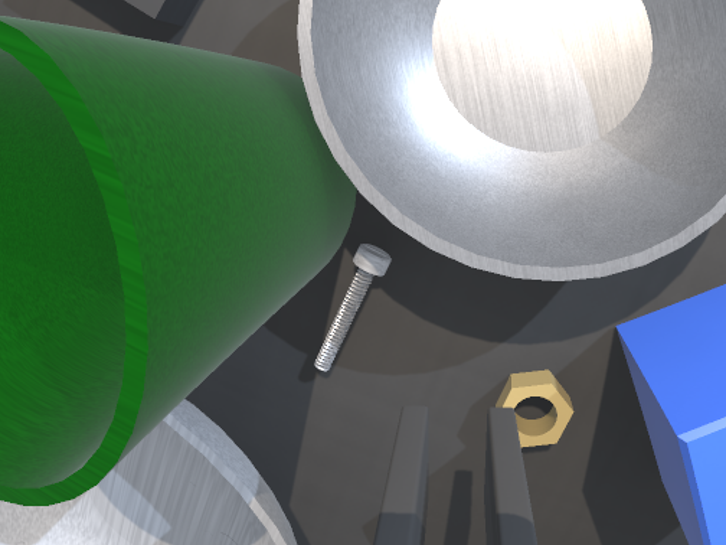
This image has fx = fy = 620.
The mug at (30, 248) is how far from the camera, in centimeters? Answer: approx. 13.0 centimeters
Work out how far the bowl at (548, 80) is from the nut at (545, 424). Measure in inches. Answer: approx. 3.8 inches
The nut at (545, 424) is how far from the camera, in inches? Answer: approx. 6.7 inches
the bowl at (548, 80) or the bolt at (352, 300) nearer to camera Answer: the bowl
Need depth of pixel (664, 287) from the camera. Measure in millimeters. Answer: approx. 159 millimeters
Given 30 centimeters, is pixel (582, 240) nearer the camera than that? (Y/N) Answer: Y
